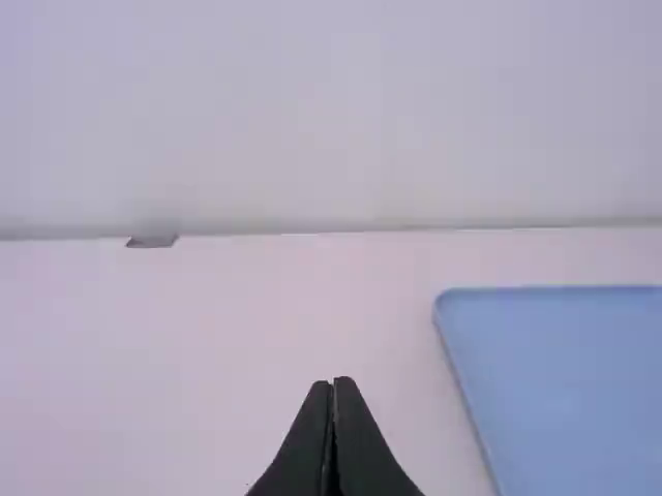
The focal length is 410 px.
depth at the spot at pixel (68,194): 568 millimeters
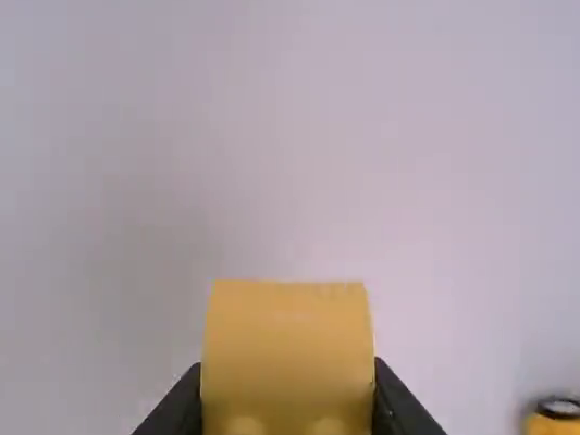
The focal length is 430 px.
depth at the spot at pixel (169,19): 274 millimeters
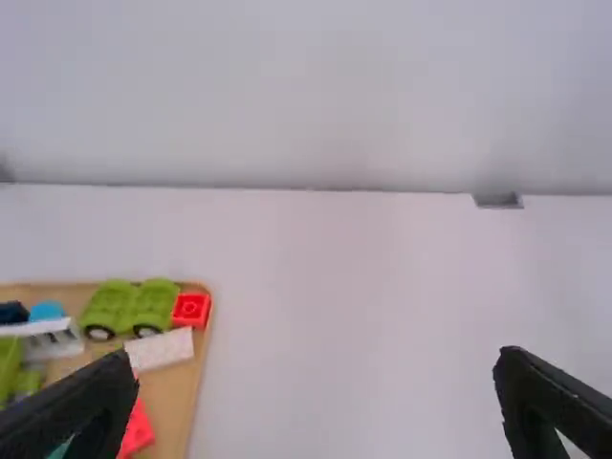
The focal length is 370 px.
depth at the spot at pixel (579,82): 444 millimeters
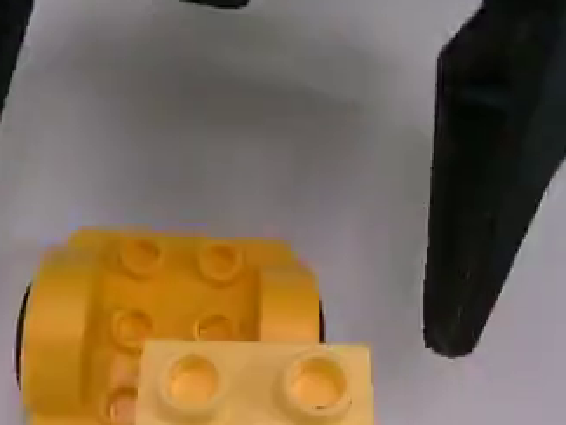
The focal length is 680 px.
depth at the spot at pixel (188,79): 198 millimeters
